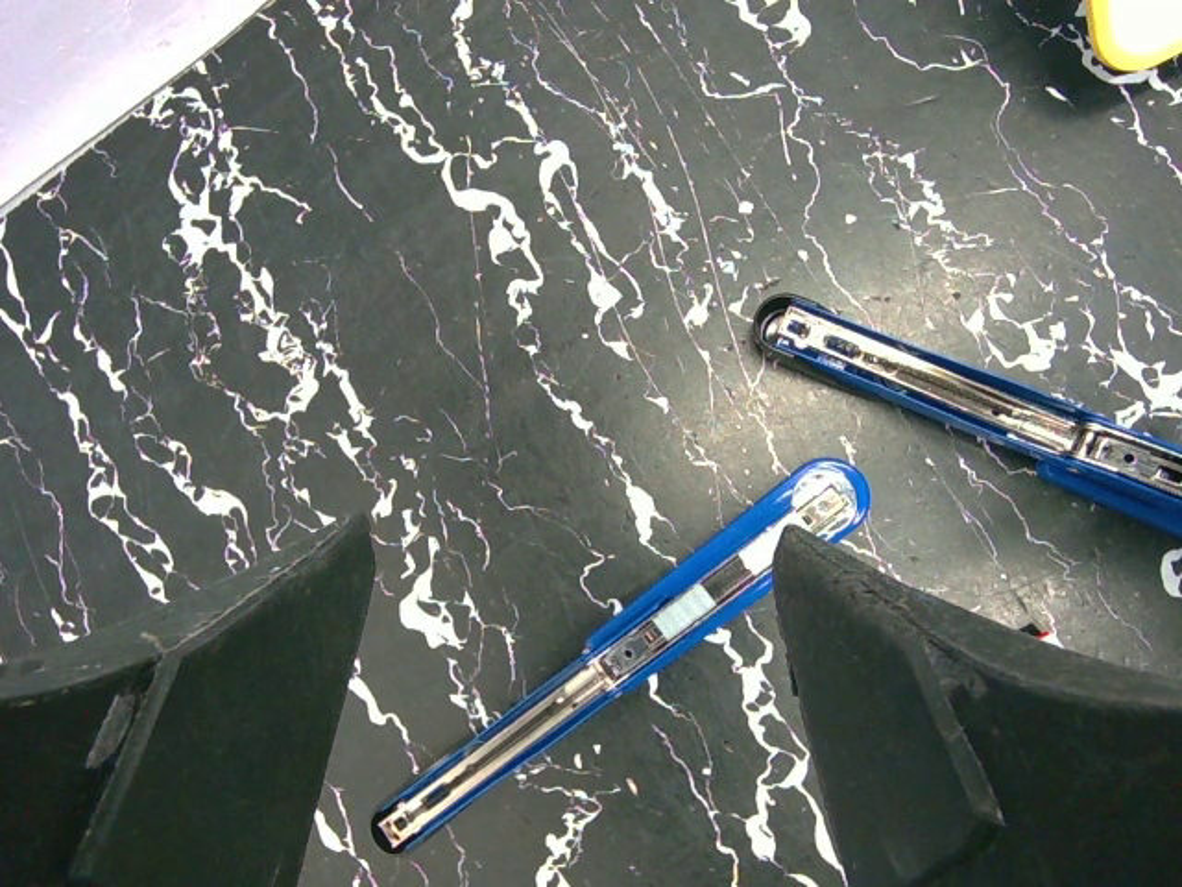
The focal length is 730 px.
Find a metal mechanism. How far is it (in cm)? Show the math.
Position in the image: (822, 498)
Endpoints: (374, 830), (859, 476)
Size in pixels = √((859 − 374)² + (830 − 476)²) = 600 px
True size ≈ 28.3 cm
Depth = focal length × true size / size in pixels = 730 × 28.3 / 600 = 34.4 cm
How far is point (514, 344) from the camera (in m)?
0.372
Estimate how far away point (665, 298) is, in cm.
35.6
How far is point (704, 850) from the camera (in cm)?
34.2
